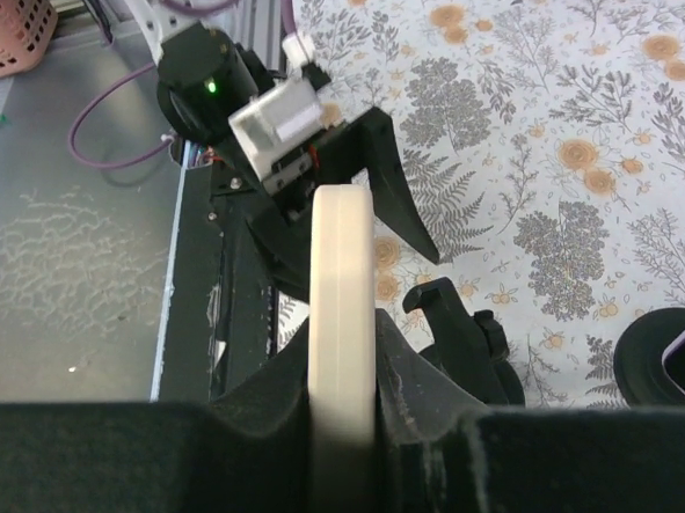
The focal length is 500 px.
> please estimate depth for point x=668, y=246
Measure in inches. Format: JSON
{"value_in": 19}
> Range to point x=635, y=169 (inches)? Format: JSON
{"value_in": 20}
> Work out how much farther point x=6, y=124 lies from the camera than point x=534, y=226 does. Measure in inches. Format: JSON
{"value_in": 11}
